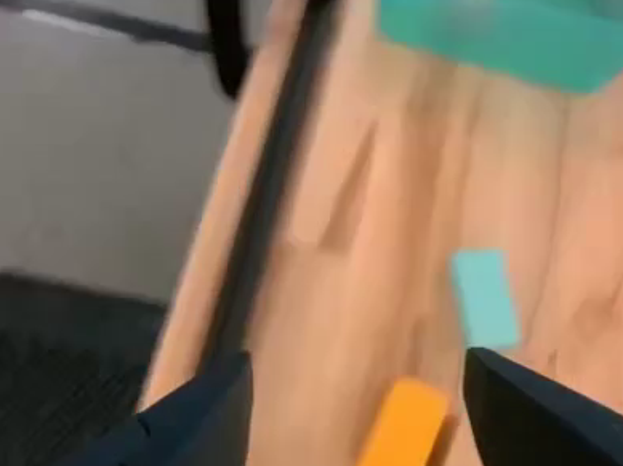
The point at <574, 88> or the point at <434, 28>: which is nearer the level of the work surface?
The point at <574, 88> is lower.
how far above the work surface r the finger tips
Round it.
The drop is 19cm.
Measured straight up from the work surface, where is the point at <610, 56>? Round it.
It's 4cm up.
